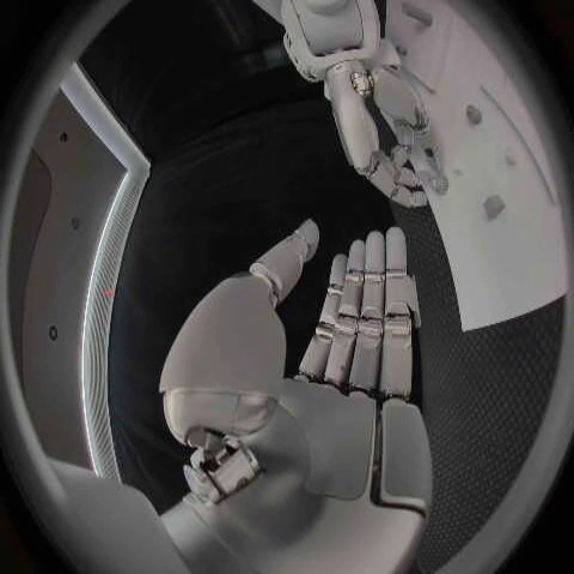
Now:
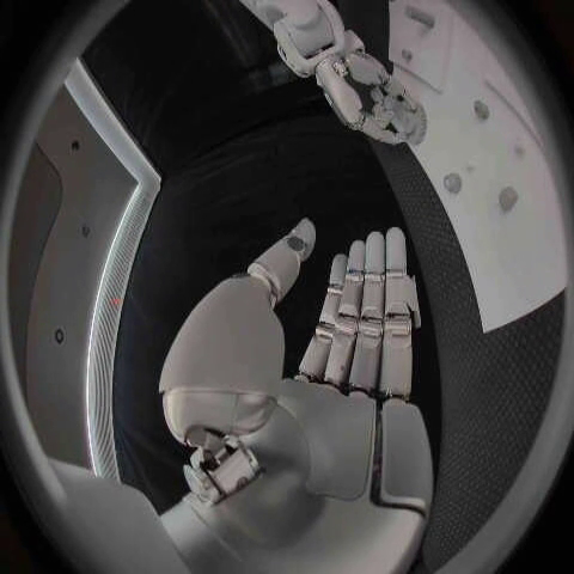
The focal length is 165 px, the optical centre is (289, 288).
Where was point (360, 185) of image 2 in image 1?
[352, 175]
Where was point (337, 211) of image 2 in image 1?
[328, 199]
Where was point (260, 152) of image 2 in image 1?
[251, 137]
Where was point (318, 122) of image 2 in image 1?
[312, 108]
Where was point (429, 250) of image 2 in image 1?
[415, 248]
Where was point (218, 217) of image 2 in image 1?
[209, 203]
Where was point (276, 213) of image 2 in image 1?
[268, 200]
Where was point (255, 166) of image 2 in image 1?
[246, 152]
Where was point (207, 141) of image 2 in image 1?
[198, 126]
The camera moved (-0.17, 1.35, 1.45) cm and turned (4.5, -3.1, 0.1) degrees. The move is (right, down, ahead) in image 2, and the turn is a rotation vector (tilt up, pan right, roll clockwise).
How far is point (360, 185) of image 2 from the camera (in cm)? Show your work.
Same point in image 1: (352, 175)
Lens distortion: too large to triangulate
Estimated depth ≈ 75.2 cm
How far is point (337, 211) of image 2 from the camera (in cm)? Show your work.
Same point in image 1: (328, 199)
Lens distortion: too large to triangulate
Estimated depth ≈ 73.7 cm
